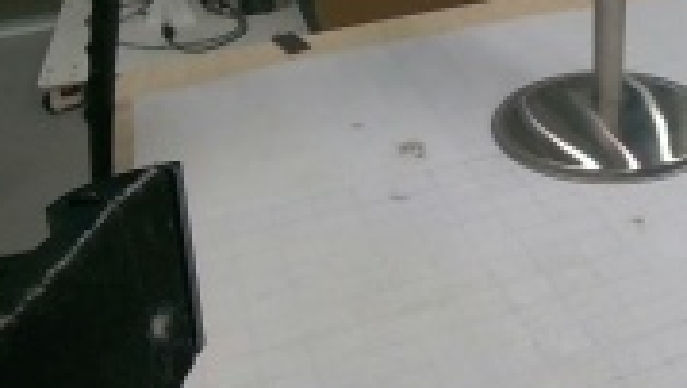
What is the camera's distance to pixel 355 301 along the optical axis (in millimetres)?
408

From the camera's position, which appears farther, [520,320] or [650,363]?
[520,320]

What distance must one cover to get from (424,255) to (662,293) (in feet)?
0.398

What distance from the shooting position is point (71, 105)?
2250 mm

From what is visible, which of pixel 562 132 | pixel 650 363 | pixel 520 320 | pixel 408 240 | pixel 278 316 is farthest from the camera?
pixel 562 132

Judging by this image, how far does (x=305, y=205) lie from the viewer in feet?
1.604

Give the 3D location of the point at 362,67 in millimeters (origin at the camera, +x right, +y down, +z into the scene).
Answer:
(17, -98, 646)

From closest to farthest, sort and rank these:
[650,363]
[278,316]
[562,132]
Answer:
1. [650,363]
2. [278,316]
3. [562,132]

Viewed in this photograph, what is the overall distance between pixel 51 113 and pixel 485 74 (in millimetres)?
1892

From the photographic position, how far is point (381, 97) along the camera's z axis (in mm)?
598

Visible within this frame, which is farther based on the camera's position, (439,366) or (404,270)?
(404,270)

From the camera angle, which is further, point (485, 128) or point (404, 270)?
point (485, 128)

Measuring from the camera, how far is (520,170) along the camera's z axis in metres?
0.488

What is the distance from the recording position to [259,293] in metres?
0.426

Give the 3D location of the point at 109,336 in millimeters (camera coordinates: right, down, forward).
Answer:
(-20, 13, 79)

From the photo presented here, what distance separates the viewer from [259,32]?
2.321m

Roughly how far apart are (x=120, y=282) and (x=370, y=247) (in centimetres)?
36.6

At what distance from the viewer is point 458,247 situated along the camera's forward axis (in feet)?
1.421

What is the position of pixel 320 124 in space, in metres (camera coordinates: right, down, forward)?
(-0.013, -0.047, 0.575)

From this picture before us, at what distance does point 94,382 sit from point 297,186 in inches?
17.09

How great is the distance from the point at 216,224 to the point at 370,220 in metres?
0.087

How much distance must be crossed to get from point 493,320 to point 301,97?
284mm

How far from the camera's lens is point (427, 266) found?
42.3 cm
